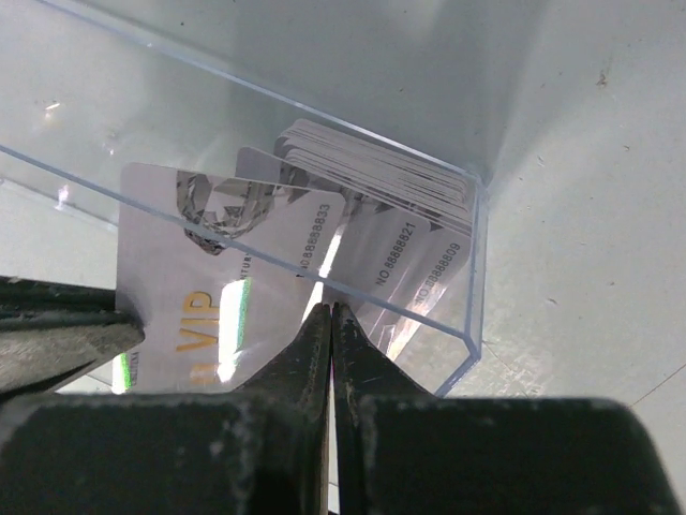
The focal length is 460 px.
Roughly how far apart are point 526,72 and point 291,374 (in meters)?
0.09

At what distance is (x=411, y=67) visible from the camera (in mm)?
121

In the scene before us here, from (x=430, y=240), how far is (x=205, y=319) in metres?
0.07

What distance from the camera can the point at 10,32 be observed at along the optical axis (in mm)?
148

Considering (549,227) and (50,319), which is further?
(549,227)

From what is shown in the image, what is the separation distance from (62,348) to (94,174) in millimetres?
91

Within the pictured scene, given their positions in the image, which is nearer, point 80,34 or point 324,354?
point 324,354

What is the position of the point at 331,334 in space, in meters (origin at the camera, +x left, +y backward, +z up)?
(0.003, -0.116, -0.019)

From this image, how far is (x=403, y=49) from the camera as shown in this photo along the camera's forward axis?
0.390 ft

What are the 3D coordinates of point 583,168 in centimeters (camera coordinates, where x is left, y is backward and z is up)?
(-6.5, -12.6, 2.4)

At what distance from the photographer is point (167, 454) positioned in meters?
0.03

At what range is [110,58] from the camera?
0.474ft

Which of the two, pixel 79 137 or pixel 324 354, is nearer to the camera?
pixel 324 354

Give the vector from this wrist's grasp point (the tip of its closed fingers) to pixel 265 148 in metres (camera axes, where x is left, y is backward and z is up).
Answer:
(0.022, 0.000, 0.053)

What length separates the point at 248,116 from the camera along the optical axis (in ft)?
0.47

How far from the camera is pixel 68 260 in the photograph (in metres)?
0.23

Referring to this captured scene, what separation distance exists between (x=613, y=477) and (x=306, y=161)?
100 mm

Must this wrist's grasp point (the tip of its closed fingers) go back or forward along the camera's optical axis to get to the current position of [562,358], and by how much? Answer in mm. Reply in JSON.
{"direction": "forward", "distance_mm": 26}

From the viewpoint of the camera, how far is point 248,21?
0.12 meters

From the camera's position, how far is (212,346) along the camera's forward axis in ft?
0.45

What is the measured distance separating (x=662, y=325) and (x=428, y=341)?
0.264 ft

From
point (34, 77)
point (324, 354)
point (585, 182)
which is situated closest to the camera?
point (324, 354)

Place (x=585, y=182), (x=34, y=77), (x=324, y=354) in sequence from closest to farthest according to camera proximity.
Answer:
1. (x=324, y=354)
2. (x=585, y=182)
3. (x=34, y=77)

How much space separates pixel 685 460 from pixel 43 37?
291 millimetres

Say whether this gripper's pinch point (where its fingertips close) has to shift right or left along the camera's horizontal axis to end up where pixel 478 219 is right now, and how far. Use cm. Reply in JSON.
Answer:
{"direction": "right", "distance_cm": 4.4}

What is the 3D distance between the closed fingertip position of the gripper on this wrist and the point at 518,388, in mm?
96

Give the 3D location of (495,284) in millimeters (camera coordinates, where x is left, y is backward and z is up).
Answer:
(-53, -161, -10)
